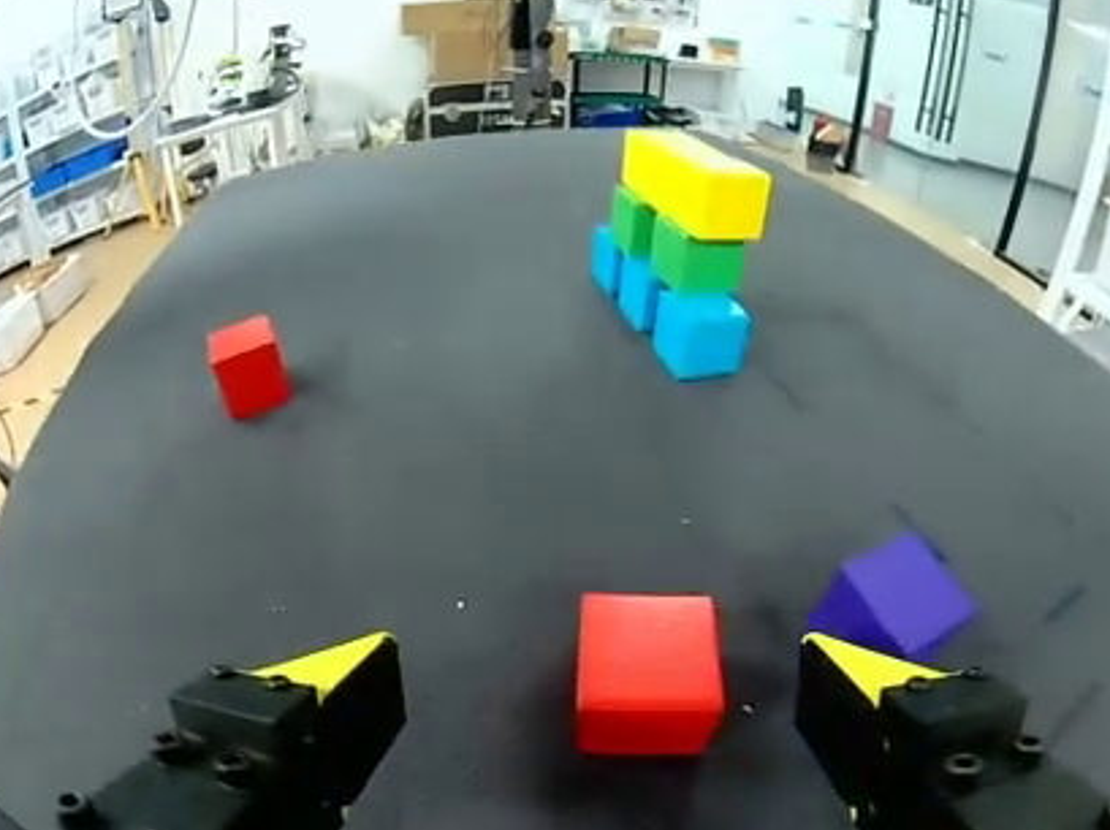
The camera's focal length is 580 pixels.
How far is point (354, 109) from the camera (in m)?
3.221
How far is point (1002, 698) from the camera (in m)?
0.061
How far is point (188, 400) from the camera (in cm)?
21.8
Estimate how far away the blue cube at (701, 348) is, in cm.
24.9
